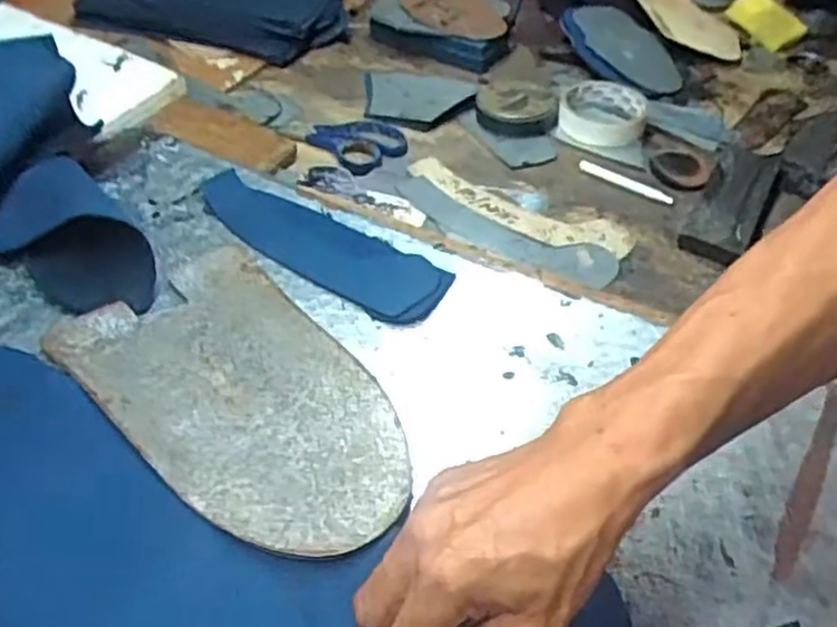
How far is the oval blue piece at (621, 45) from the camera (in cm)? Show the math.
Opposite edges: (567, 9), (676, 92)
True size ≈ 15.4 cm
Size in the image = √((676 − 567)² + (92 − 9)²) = 137 px
Focal length ≈ 760 px
Distance = focal length × true size ÷ size in the image = 760 × 15.4 ÷ 137 = 85.4 cm
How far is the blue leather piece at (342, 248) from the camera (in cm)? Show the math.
Opposite edges: (200, 192), (441, 301)
True size ≈ 20.2 cm
Size in the image = √((441 − 200)² + (301 − 192)²) = 265 px
Distance = focal length × true size ÷ size in the image = 760 × 20.2 ÷ 265 = 57.9 cm
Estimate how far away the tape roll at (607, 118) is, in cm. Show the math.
Opposite edges: (558, 114), (646, 114)
True size ≈ 8.7 cm
Size in the image = 646 − 558 = 88 px
Distance = focal length × true size ÷ size in the image = 760 × 8.7 ÷ 88 = 75.1 cm
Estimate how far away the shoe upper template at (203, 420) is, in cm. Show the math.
Opposite edges: (113, 304), (358, 549)
True size ≈ 21.9 cm
Size in the image = √((358 − 113)² + (549 − 304)²) = 346 px
Distance = focal length × true size ÷ size in the image = 760 × 21.9 ÷ 346 = 48.1 cm
